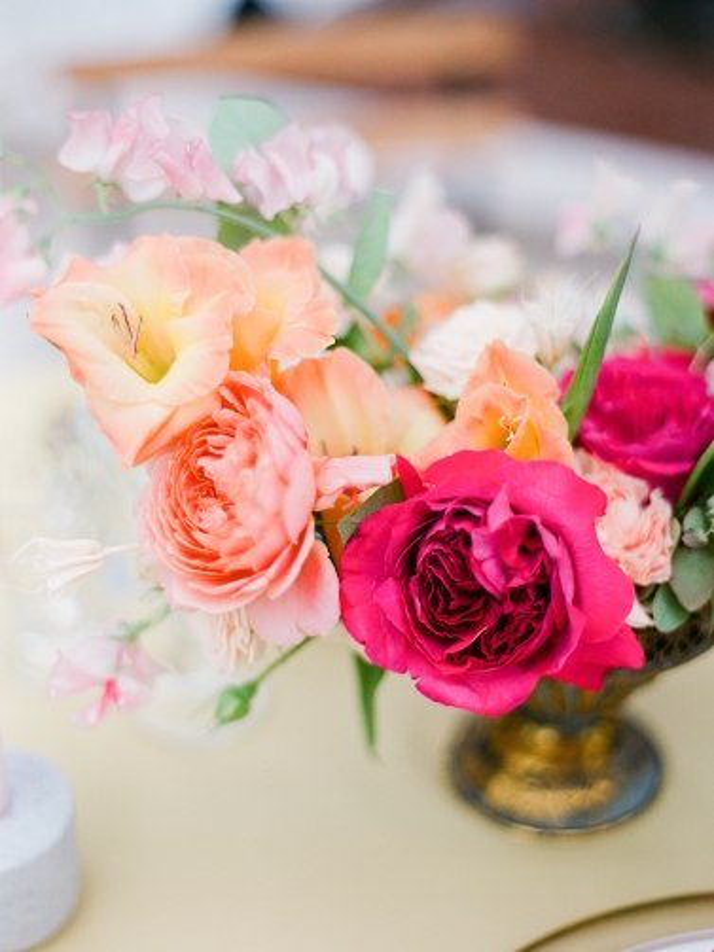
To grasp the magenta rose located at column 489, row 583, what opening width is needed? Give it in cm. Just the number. 8.9
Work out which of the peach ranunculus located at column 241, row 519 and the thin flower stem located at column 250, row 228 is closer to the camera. peach ranunculus
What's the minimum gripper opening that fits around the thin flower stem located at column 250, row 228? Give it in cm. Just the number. 0.3
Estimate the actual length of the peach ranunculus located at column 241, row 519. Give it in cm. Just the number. 8.1
